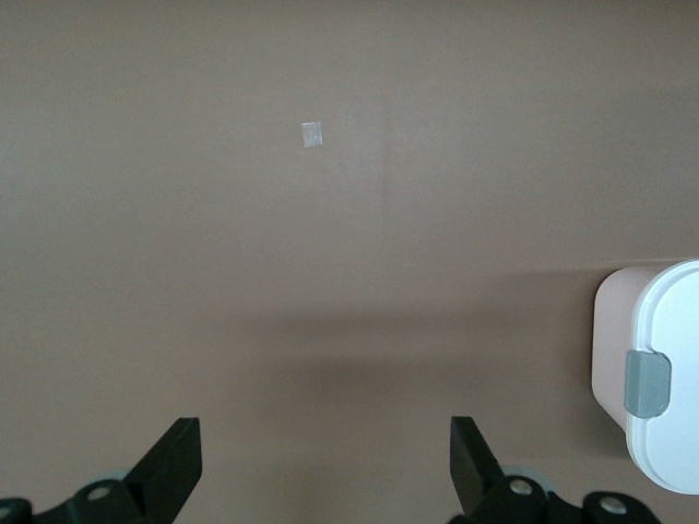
Along its longest axis, how long is the grey clip?
A) 6.6cm B) 10.8cm C) 29.0cm D) 17.7cm
A) 6.6cm
I'd like to know the distance between the lid at pixel [661, 399] and the grey clip at pixel [649, 370].
A) 0.8cm B) 6.0cm C) 3.1cm D) 1.6cm
C) 3.1cm
